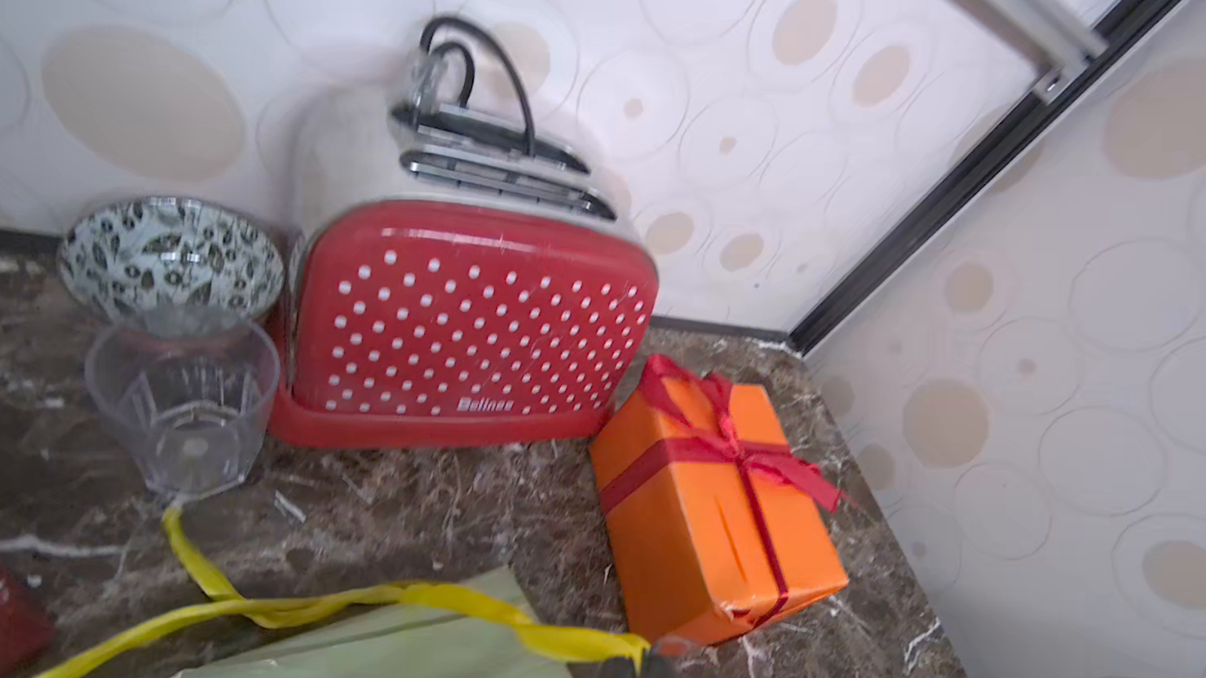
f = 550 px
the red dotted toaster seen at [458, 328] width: 23.8 centimetres
